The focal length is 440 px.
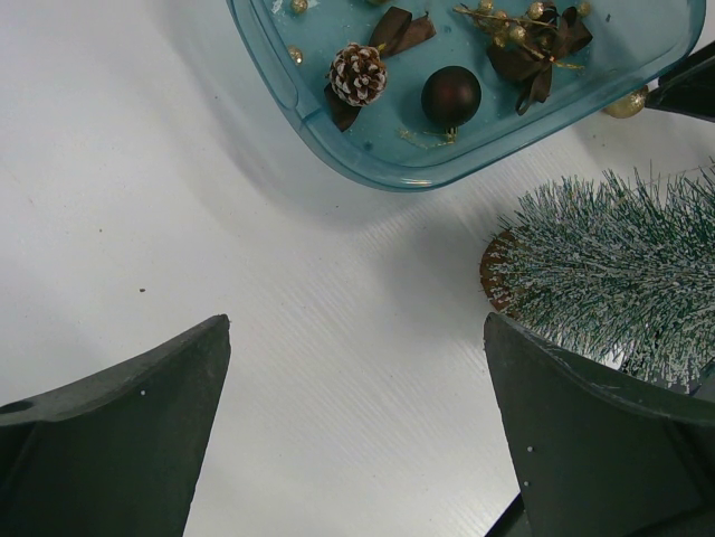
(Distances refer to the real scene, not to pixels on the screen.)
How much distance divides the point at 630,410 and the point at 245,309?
28.8 centimetres

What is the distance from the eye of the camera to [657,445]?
63mm

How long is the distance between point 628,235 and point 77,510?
0.900 ft

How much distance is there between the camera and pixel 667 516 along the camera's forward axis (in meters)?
0.065

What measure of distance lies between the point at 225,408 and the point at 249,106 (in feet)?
0.754

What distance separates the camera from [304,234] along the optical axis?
34.2cm

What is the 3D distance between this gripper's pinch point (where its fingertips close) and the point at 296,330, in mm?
193

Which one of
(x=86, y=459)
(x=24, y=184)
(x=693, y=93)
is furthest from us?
(x=693, y=93)

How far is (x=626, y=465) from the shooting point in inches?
2.78

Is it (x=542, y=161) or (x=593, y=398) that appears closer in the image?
(x=593, y=398)

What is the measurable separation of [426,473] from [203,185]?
286mm

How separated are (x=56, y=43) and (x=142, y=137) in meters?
0.087

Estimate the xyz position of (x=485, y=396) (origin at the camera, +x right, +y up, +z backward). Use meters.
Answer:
(0.106, -0.106, -0.371)

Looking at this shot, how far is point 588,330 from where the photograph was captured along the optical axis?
0.275m

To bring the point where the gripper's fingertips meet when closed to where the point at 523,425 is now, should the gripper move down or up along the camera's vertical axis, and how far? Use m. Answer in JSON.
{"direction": "down", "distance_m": 0.023}

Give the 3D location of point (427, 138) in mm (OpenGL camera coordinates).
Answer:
(57, 115, -374)

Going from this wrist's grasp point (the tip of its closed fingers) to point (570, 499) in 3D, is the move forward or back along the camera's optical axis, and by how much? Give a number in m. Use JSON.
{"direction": "back", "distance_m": 0.060}

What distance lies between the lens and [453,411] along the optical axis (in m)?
0.362

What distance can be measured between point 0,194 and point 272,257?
0.609 ft

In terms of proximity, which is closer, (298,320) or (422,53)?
(298,320)

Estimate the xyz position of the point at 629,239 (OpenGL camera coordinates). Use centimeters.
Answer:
(15.4, 1.9, -24.8)

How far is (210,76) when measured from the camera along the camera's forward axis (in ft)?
1.097

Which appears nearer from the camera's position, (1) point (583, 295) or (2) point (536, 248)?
(1) point (583, 295)

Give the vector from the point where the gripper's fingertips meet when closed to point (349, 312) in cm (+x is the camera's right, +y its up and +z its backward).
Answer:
(-0.8, -1.4, -19.7)

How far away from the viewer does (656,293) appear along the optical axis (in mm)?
242

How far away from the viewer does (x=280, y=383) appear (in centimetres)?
32.8

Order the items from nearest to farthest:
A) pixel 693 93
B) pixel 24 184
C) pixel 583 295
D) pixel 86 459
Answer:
pixel 86 459 < pixel 583 295 < pixel 24 184 < pixel 693 93
